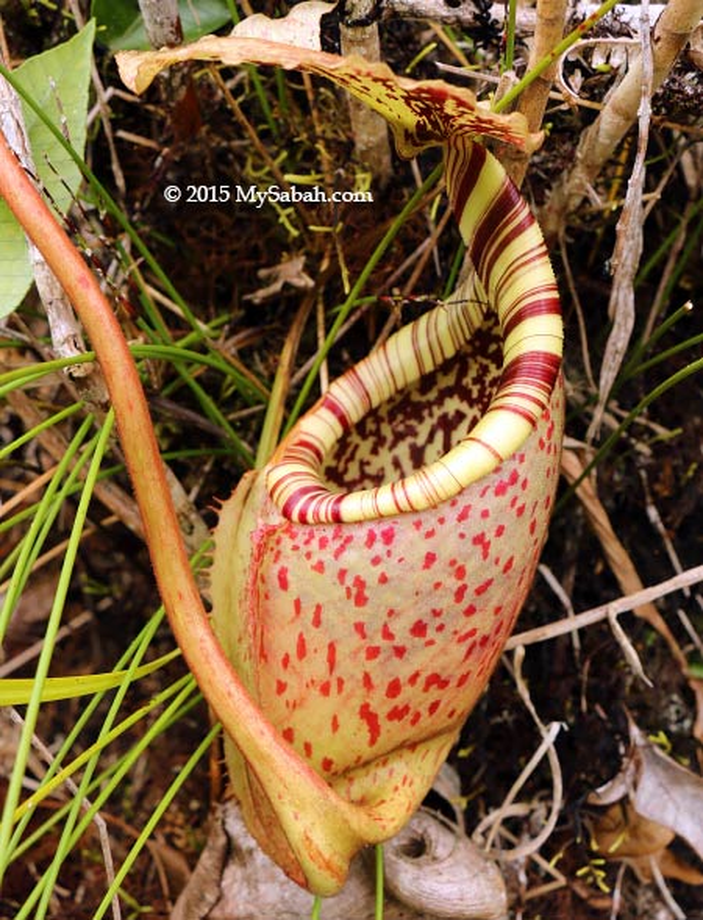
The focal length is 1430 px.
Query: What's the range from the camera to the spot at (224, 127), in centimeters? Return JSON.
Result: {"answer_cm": 38.8}
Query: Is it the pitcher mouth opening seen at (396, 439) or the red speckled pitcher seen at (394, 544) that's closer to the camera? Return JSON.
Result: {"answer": "red speckled pitcher"}
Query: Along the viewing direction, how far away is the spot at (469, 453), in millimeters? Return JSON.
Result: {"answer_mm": 292}
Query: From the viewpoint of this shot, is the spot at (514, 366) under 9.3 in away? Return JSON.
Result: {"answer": false}
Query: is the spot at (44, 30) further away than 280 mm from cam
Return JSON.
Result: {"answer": true}
